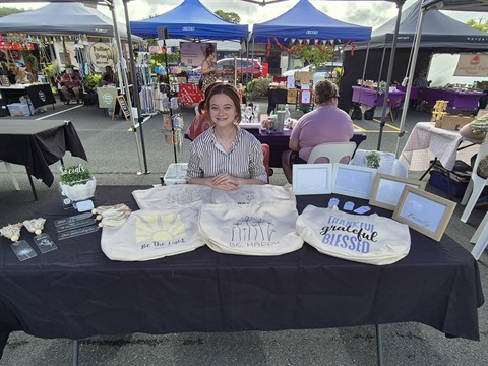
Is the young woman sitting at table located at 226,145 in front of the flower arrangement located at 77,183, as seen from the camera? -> no
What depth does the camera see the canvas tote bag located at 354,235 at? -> 3.9 feet
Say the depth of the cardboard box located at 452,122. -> 9.9 feet
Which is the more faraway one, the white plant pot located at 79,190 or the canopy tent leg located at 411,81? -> the canopy tent leg
